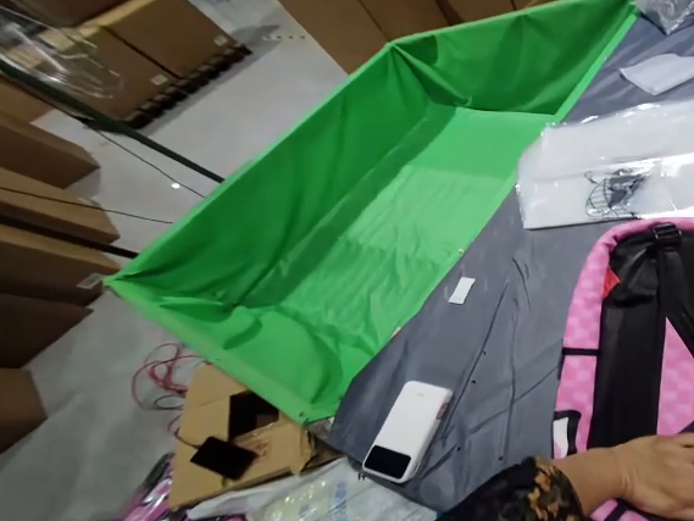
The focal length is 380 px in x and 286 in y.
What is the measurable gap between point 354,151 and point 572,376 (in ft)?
6.359

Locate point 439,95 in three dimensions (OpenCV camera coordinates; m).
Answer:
(0.423, -1.158, 2.057)

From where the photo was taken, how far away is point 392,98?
2059 millimetres

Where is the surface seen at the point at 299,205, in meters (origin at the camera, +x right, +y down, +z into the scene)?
(-0.187, -0.331, 2.067)

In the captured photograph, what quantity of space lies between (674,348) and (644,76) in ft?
2.567

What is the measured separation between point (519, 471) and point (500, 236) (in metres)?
0.470

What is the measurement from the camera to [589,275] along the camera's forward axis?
0.409 metres

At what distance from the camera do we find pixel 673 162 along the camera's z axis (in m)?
0.504

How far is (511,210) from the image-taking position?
66.3 cm

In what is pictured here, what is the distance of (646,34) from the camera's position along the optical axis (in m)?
0.713

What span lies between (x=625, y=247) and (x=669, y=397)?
0.247 meters

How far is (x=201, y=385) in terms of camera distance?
1.512 metres

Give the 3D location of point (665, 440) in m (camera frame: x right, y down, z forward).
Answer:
(0.305, 0.263, 0.316)

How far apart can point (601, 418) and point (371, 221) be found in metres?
1.641

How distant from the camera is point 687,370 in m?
0.326

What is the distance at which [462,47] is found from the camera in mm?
1613

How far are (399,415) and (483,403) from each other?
118mm

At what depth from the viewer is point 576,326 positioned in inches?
15.91
